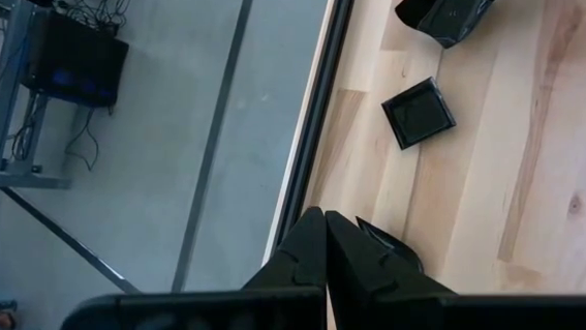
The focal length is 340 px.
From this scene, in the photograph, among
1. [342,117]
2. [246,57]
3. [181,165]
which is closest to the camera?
[342,117]

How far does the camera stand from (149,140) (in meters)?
2.122

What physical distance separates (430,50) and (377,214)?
20.0 cm

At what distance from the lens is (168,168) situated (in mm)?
1985

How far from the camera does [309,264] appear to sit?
0.068 metres

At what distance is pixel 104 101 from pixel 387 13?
2403mm

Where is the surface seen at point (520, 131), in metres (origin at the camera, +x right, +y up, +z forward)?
(0.225, 0.033, 0.325)

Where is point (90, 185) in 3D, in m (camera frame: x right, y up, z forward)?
(-1.484, -0.152, 2.455)

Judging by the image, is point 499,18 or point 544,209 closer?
point 544,209

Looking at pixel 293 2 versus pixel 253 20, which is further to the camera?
pixel 253 20

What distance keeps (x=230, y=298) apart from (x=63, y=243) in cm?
314.8

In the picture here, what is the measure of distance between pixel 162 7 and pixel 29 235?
7.565ft

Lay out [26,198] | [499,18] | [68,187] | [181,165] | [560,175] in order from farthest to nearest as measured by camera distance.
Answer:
[26,198]
[68,187]
[181,165]
[499,18]
[560,175]

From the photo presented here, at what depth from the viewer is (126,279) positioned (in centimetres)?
209.2

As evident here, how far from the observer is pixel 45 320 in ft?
8.502

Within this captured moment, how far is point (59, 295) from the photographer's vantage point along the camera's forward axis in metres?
2.527

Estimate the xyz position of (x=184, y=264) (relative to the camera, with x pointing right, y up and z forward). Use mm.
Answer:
(-589, -539, 1819)

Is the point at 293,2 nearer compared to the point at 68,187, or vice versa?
the point at 293,2

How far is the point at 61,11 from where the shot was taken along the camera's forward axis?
8.847ft

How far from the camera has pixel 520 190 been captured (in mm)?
319

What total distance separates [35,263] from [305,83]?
282.6 cm

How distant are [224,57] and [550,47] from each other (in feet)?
5.570

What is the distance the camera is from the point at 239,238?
1.619 meters
